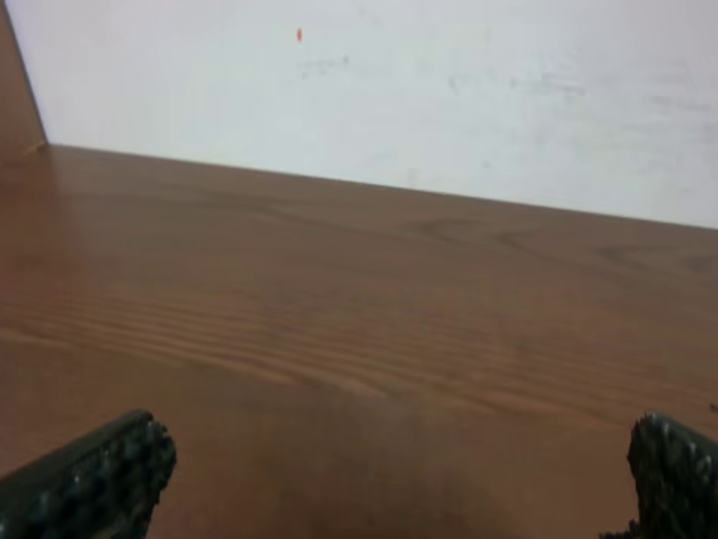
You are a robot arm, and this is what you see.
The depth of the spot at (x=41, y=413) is 30.3cm.
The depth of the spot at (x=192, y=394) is 31.8cm.
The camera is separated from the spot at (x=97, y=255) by 45.0cm.
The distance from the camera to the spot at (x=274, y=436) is 29.2cm.
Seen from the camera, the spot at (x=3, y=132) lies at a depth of 60.6cm.
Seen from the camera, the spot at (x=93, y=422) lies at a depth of 29.8cm.
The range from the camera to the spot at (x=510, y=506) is 25.6cm.
